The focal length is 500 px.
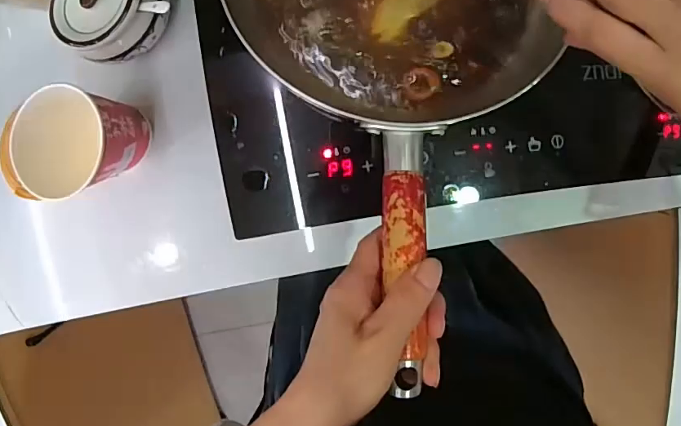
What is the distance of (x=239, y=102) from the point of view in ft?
1.206

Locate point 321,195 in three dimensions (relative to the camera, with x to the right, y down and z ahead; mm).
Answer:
(-14, -13, 372)

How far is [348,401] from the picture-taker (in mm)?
255

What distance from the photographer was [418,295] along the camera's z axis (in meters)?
0.267

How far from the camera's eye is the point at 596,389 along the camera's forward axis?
722mm

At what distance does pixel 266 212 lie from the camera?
0.376 m

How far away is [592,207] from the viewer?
469 mm

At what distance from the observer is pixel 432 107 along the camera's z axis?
0.348 metres

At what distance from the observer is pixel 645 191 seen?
0.456m

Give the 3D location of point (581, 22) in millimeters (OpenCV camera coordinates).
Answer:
(104, -88, 192)

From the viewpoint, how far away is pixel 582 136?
36.6 cm

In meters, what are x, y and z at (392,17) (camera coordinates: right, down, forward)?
(0.036, -0.146, 0.349)
